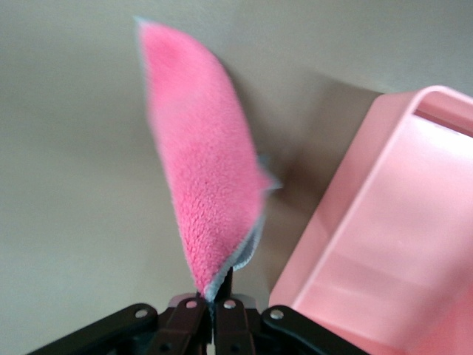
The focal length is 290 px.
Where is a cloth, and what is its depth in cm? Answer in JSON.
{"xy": [199, 177], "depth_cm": 16.8}
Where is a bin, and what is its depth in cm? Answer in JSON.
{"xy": [369, 222], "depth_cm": 34.3}
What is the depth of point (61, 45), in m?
0.310
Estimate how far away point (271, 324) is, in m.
0.104
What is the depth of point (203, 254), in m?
0.137
